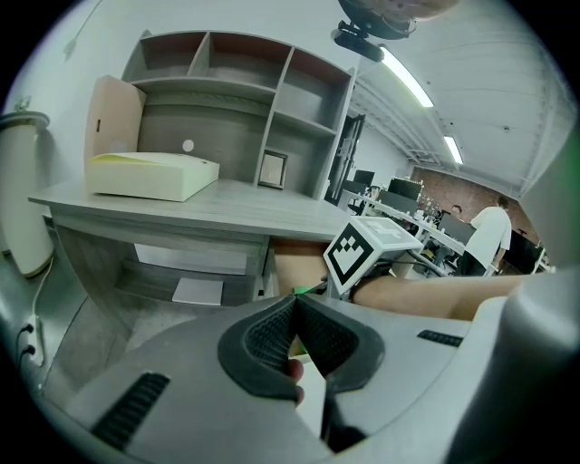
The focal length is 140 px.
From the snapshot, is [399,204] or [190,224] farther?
[399,204]

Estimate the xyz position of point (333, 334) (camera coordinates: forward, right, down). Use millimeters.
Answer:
(67, 24, 62)

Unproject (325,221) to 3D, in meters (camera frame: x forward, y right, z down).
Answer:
(0.297, 0.075, -0.017)

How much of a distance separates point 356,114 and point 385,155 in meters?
1.504

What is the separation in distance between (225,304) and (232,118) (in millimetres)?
751

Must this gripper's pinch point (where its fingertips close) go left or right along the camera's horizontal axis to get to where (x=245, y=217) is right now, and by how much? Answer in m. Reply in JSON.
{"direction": "left", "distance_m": 0.080}

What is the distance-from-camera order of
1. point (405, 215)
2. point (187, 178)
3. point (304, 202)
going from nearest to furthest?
point (187, 178) → point (304, 202) → point (405, 215)

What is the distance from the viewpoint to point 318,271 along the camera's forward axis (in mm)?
343

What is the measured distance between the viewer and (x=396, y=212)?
76.03 inches

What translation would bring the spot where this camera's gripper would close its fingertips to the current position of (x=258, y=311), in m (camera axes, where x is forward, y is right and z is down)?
(-0.032, -0.029, -0.001)

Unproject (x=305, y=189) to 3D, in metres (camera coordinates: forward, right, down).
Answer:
(0.640, 0.067, -0.189)

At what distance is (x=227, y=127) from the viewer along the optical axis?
44.1 centimetres

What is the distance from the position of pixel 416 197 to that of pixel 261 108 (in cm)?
245.8

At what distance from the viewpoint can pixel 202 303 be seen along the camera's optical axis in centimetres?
44.8

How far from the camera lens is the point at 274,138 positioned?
0.513 m

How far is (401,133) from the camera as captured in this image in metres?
2.633

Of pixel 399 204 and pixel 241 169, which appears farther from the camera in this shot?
pixel 399 204

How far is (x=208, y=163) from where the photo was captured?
0.322 m

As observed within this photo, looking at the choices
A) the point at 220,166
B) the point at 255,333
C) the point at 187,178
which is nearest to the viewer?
the point at 255,333

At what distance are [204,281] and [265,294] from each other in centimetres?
44.7

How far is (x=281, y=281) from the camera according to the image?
0.295 m

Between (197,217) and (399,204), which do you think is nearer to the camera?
(197,217)

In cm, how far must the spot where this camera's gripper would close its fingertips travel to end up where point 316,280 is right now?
23.2

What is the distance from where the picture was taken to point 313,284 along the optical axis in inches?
12.35

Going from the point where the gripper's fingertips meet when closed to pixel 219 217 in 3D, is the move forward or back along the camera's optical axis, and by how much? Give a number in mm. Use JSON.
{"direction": "forward", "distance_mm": 70}

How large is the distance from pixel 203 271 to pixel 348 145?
359.7 centimetres

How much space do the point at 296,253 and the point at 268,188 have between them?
0.949 feet
